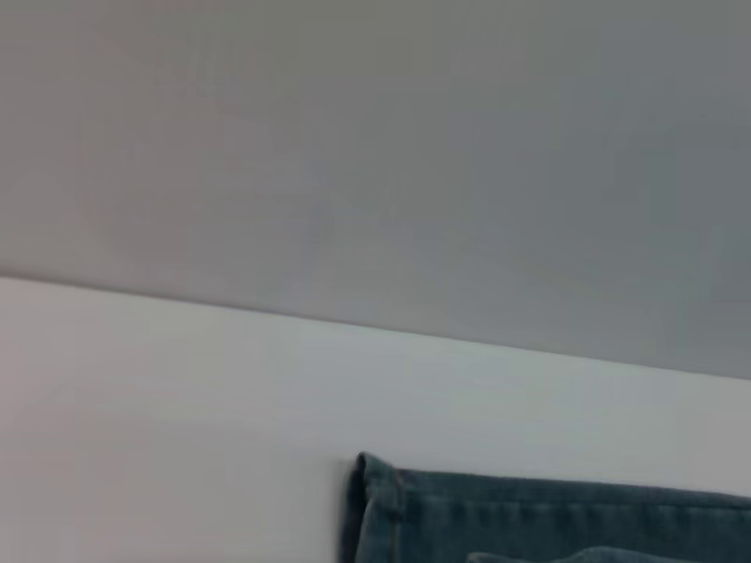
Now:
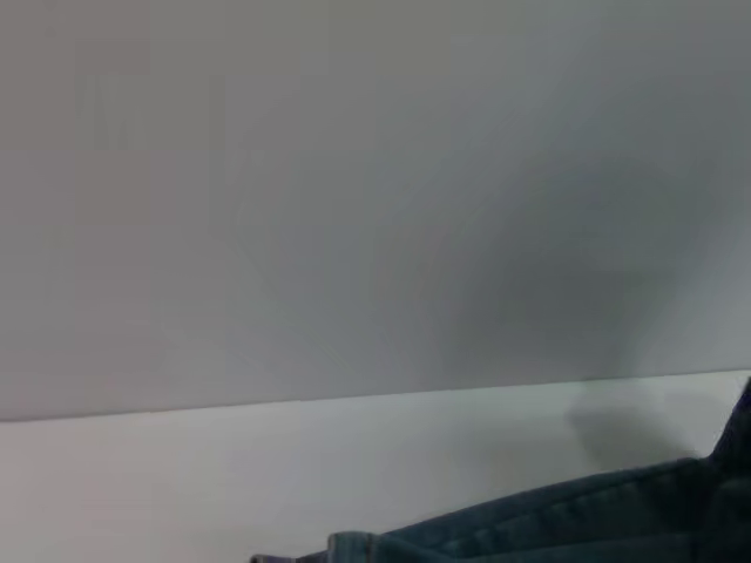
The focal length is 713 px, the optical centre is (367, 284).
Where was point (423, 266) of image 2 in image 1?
[669, 255]
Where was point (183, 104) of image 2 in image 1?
[504, 93]
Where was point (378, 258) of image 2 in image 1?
[630, 241]
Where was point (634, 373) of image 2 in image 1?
out of view
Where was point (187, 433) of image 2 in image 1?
[427, 356]
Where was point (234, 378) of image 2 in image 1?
[473, 318]
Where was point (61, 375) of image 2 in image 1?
[344, 290]
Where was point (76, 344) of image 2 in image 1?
[363, 268]
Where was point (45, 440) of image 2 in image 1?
[322, 337]
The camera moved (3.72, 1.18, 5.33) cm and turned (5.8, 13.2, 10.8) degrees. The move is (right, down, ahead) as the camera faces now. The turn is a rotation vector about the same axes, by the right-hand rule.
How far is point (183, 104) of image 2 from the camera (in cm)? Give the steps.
Match in image 1: (504, 93)
Lens distortion: small
Corrected for the turn = (504, 93) rotated by (-5.8, -13.2, -10.8) degrees = (308, 164)
Disparity in x = 308 - 183 = 125 px
Pixels from centre = 308 - 367 = -59 px
Depth = (focal length * move right - pixels from centre * move ahead) / disparity = (713 * 3.72 - (-59) * 5.33) / 125 = (2652.36 - (-314.47)) / 125 = 2966.83 / 125 = 23.7 cm
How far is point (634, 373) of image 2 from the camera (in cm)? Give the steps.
Match in image 1: out of view, so can't triangulate
Depth ~ 46.9 cm
